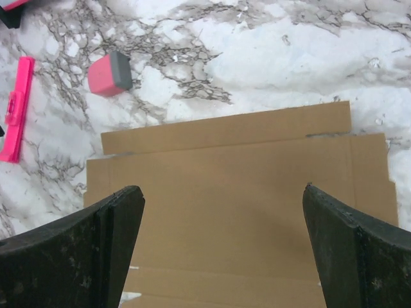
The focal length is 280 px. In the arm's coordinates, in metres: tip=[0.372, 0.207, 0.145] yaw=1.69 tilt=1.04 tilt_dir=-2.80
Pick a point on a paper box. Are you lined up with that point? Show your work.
Paper box: pixel (233, 179)
Spot straight below the gripper: (274, 190)
Error right in the image ≈ -0.041 m
Error up in the image ≈ 0.011 m
Image right, in the arm's axes = (cos(yaw), sin(yaw)) = (cos(1.69), sin(1.69)) = (-0.119, 0.993)
Image up, in the arm's axes = (-sin(yaw), cos(yaw)) = (-0.993, -0.119)
Move = error right × image right + error up × image up = -0.041 × (-0.119, 0.993) + 0.011 × (-0.993, -0.119) = (-0.006, -0.042) m
Target = tip + move = (0.372, 0.207) + (-0.006, -0.042) = (0.366, 0.165) m
Length of the move = √((-0.006)² + (-0.042)²) = 0.042 m
Lined up (within 0.02 m)? 0.042 ≥ 0.02, so no
